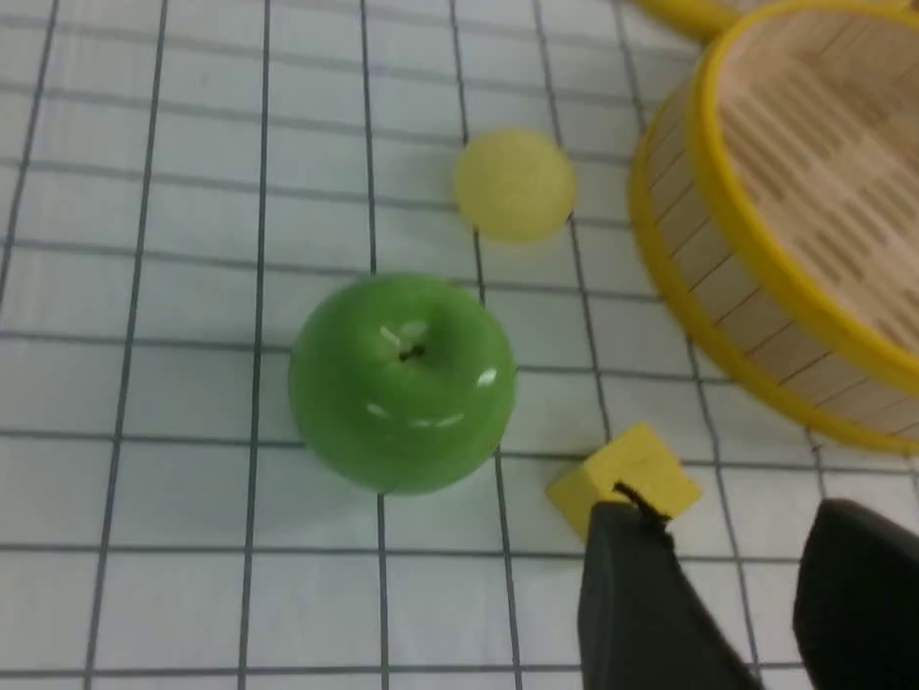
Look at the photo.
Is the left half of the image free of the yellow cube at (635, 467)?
yes
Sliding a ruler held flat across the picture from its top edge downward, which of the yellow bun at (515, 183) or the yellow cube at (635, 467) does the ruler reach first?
the yellow bun
